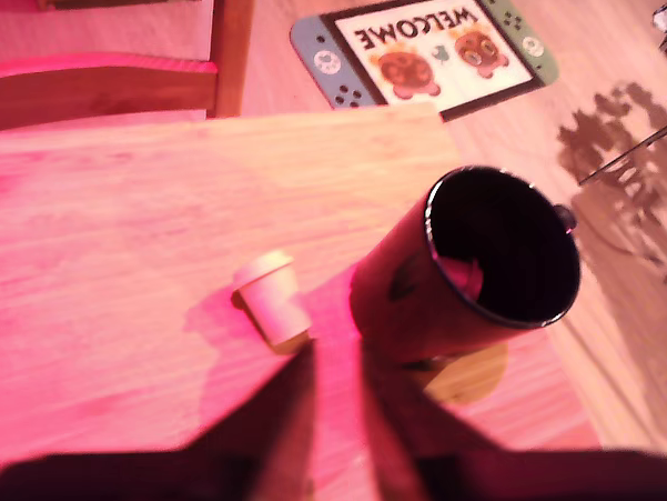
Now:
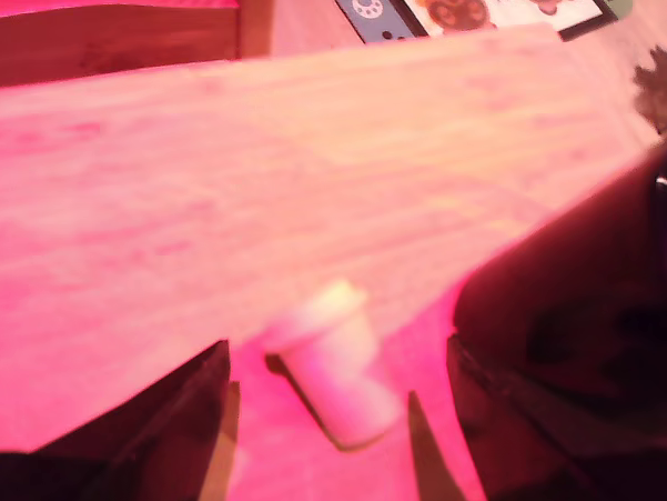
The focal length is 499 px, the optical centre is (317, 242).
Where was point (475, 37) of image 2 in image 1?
[379, 110]
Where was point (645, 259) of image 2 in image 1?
[420, 230]
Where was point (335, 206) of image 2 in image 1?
[279, 212]
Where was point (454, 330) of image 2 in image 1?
[350, 290]
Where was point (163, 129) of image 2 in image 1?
[171, 159]
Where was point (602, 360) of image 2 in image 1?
[409, 286]
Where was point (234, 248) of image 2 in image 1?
[214, 234]
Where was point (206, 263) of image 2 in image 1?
[196, 242]
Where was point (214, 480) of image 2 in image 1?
[198, 365]
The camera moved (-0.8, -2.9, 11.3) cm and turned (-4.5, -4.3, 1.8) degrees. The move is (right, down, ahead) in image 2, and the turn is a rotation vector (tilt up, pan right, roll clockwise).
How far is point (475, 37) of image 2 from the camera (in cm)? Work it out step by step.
In image 1: (379, 110)
Lens distortion: small
Corrected for the turn = (379, 110) rotated by (4.5, 4.3, -1.8) degrees = (415, 63)
Disparity in x = 415 − 475 = -60 px
Pixels from centre = 415 − 317 = 98 px
Depth = (focal length × move right − pixels from centre × move ahead) / disparity = (499 × (-0.8) − 98 × 11.3) / (-60) = (-399.2 − 1107.4) / (-60) = -1506.6 / (-60) = 25.1 cm
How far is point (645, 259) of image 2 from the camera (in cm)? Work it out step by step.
In image 1: (420, 230)
Lens distortion: small
Corrected for the turn = (420, 230) rotated by (4.5, 4.3, -1.8) degrees = (459, 186)
Disparity in x = 459 − 645 = -186 px
Pixels from centre = 459 − 317 = 142 px
Depth = (focal length × move right − pixels from centre × move ahead) / disparity = (499 × (-0.8) − 142 × 11.3) / (-186) = (-399.2 − 1604.6) / (-186) = -2003.8 / (-186) = 10.8 cm
